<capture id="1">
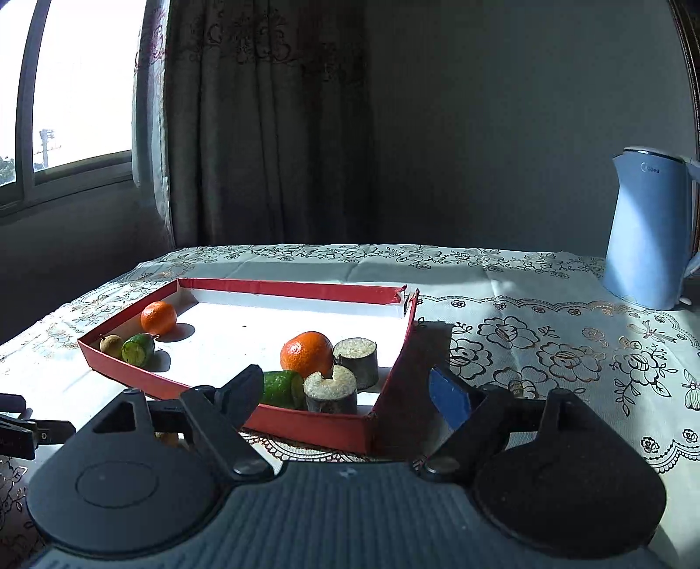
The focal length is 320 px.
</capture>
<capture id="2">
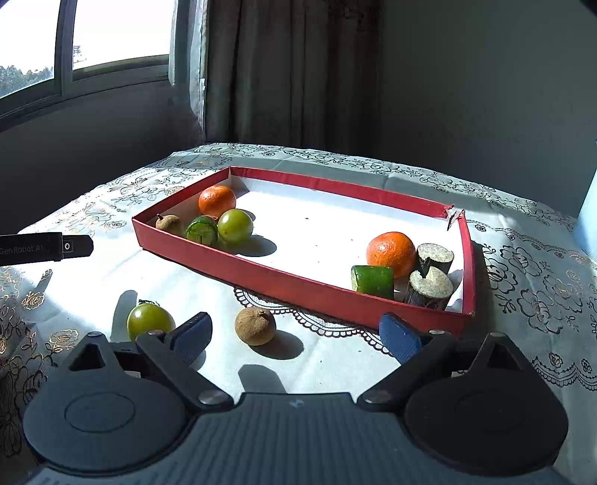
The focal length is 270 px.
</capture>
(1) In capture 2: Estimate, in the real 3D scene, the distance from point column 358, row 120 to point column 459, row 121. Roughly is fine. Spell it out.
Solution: forty-seven centimetres
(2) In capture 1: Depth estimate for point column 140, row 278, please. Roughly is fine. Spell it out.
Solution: fifty-four centimetres
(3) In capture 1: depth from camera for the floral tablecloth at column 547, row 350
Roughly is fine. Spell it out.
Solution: twenty-seven centimetres
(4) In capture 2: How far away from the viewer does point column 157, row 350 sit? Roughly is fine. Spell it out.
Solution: eight centimetres
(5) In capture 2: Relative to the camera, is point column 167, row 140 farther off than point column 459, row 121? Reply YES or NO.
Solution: NO
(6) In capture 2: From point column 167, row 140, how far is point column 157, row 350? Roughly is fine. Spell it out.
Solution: eighty-eight centimetres
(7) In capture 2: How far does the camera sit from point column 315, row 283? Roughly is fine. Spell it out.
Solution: eighteen centimetres
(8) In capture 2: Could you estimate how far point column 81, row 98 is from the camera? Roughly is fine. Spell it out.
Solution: fifty-six centimetres
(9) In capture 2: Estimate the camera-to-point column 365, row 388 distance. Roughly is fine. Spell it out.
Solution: fifteen centimetres
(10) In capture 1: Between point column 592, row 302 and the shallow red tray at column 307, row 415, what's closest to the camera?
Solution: the shallow red tray at column 307, row 415
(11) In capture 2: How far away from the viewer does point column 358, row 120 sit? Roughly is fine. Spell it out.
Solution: one hundred sixteen centimetres
